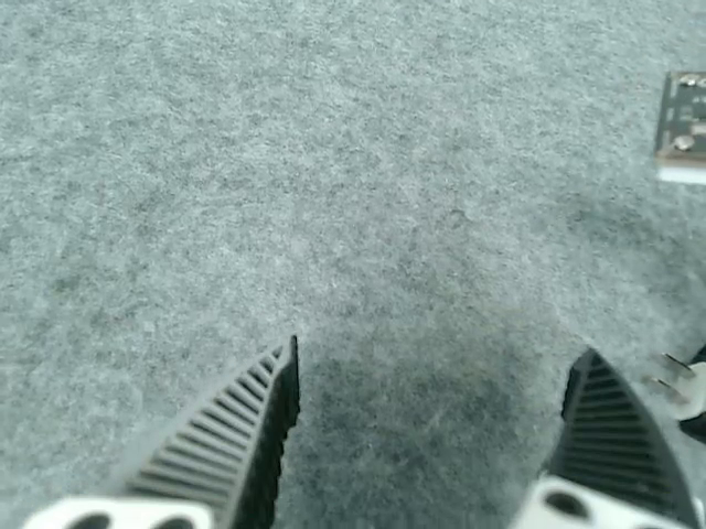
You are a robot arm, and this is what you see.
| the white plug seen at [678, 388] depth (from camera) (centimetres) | 18.0 |
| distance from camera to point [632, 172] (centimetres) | 20.6 |
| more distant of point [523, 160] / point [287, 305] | point [523, 160] |
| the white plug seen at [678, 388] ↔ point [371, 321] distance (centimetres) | 11.5 |
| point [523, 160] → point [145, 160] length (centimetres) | 14.2 |
